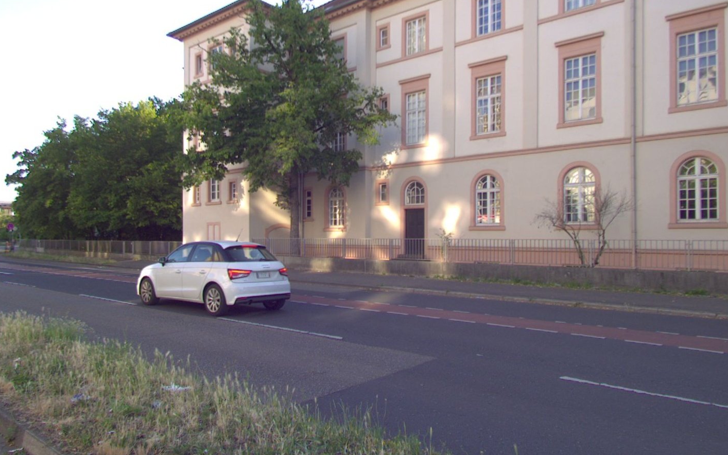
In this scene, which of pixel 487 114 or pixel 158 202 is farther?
pixel 158 202

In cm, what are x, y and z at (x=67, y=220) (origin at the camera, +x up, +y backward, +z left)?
(54, -3853, 2339)

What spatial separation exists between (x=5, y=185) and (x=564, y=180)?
1750 inches

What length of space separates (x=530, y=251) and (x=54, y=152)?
33.2 meters

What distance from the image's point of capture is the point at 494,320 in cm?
988

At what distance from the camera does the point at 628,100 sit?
62.0 feet

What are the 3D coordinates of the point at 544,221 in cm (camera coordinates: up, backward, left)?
(22, -2052, -690)

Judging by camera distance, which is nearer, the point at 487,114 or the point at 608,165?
the point at 608,165

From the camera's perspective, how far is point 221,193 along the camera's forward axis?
2614 centimetres

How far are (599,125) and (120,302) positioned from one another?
1709cm

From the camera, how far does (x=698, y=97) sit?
58.8 ft

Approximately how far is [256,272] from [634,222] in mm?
14867

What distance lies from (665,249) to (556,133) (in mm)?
5501

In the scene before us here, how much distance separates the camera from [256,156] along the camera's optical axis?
21.7 metres

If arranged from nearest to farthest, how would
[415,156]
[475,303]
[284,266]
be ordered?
1. [284,266]
2. [475,303]
3. [415,156]

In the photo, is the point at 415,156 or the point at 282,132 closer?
the point at 282,132

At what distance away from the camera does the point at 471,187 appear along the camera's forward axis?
73.3 ft

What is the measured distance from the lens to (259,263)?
8994mm

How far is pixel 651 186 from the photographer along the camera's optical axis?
18417 millimetres

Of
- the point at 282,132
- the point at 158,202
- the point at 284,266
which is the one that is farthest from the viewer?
the point at 158,202

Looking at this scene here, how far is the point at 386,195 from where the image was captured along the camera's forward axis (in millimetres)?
24894

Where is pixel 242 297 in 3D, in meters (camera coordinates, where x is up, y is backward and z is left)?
(-1.21, -8.96, 2.17)

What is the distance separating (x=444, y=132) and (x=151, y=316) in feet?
54.2
